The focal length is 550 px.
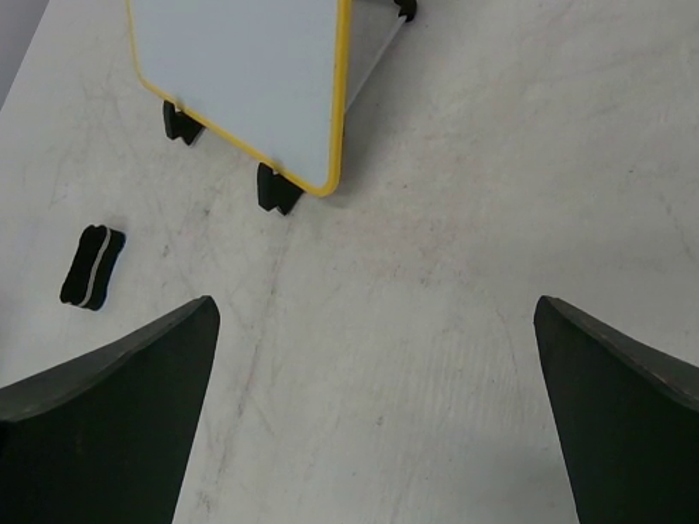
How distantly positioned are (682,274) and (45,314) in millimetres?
521

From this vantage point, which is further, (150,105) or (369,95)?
(150,105)

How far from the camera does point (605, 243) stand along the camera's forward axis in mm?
255

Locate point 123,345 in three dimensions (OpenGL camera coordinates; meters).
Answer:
(-0.044, -0.016, -0.110)

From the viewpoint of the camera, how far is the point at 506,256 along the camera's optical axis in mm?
282

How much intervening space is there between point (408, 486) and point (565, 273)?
131mm

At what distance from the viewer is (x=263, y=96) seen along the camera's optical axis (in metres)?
0.357

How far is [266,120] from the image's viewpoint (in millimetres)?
362

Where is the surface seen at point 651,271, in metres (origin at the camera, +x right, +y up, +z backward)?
(0.136, -0.005, -0.240)

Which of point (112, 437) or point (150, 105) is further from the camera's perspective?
point (150, 105)

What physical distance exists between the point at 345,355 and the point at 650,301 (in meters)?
0.164

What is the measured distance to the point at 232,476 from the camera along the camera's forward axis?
0.341 m

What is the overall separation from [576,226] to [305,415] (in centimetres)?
18.3

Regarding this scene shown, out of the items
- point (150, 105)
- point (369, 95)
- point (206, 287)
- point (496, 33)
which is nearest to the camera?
point (496, 33)

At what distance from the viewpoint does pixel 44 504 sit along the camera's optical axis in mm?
77

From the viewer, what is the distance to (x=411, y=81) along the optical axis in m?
0.356

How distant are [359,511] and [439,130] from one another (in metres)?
0.219

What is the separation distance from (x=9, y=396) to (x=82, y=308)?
0.446m

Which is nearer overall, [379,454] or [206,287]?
[379,454]

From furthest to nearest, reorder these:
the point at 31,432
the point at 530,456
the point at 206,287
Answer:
1. the point at 206,287
2. the point at 530,456
3. the point at 31,432

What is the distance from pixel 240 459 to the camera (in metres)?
0.341

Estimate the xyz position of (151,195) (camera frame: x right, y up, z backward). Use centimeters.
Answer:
(-17.2, 5.8, -48.8)

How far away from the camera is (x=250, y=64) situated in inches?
14.07
